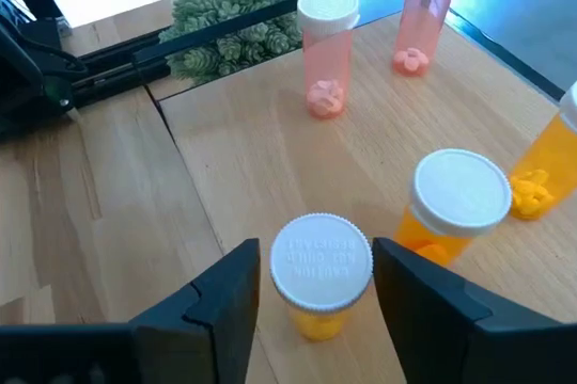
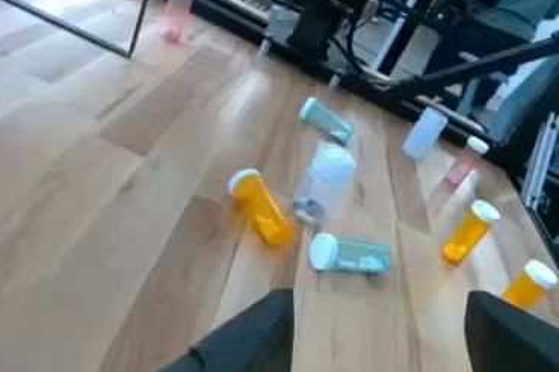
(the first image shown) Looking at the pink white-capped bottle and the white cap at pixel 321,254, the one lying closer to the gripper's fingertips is the white cap.
